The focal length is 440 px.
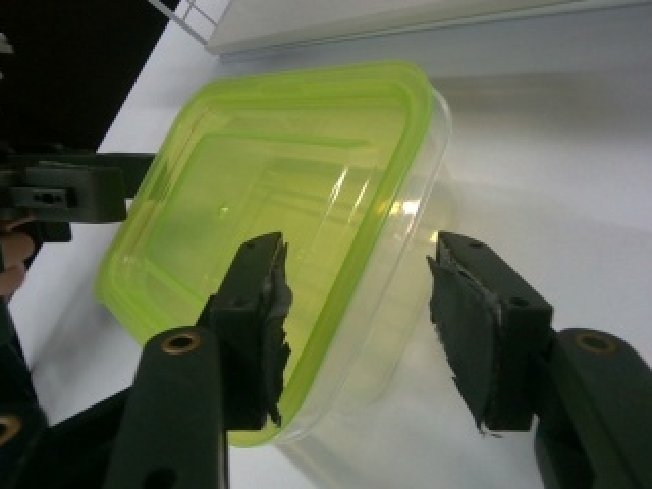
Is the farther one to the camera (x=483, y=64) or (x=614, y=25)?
(x=483, y=64)

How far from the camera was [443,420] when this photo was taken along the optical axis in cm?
13.0

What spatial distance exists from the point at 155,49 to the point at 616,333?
48.9cm

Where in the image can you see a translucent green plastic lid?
[269,204]

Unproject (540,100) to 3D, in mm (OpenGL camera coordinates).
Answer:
(71, 48, -147)

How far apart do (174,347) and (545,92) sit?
0.462 feet

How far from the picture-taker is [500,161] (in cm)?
14.9

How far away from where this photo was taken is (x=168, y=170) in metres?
0.207

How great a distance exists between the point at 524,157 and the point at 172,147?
0.152 metres

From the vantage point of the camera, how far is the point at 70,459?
6.0 cm

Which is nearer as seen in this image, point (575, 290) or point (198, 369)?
point (198, 369)

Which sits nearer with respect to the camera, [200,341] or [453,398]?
[200,341]

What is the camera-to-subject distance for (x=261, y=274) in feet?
0.279

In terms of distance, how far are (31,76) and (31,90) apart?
31 mm

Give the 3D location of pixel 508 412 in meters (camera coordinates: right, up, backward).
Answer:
(0.031, -0.029, -0.076)

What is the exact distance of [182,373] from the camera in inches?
2.51

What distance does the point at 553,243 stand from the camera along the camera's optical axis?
0.420 ft

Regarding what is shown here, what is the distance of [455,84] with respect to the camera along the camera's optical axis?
0.174 m
